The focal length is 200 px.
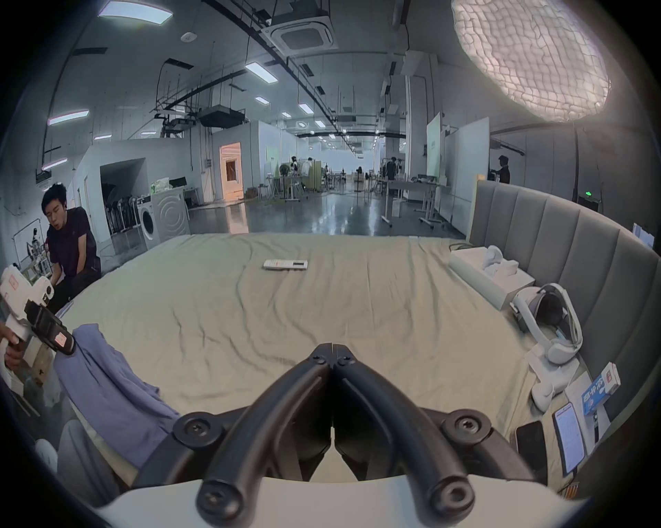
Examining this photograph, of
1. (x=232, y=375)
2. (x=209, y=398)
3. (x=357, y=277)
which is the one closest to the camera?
(x=209, y=398)

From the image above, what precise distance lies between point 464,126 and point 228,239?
3.60 metres

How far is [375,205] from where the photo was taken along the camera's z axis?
466.5 cm

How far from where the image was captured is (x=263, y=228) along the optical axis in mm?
3224

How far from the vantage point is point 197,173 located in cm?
563.9

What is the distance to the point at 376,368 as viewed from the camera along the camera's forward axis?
31.9cm

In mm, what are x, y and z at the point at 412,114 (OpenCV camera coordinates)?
(2408, -4351, 4299)

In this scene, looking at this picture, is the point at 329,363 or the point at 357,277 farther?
the point at 357,277

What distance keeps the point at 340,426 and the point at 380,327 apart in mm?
363

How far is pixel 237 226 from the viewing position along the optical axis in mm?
3485

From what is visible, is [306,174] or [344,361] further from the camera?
[306,174]

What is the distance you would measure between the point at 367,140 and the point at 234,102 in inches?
199.66

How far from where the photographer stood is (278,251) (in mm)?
819

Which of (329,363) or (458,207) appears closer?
(329,363)

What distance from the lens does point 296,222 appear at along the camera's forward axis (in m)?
3.45

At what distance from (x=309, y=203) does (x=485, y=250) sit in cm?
487.8

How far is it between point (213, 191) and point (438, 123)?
25.088ft

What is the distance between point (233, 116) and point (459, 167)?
22.915 ft

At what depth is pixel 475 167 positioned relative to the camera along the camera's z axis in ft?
6.77

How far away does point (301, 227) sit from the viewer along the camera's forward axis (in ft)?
10.57

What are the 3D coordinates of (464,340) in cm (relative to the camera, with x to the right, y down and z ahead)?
(30.1, 17.1, 35.3)

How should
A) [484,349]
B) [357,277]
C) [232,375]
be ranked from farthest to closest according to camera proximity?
1. [357,277]
2. [484,349]
3. [232,375]

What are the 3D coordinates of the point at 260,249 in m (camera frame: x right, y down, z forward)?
(-0.314, -0.065, 0.846)
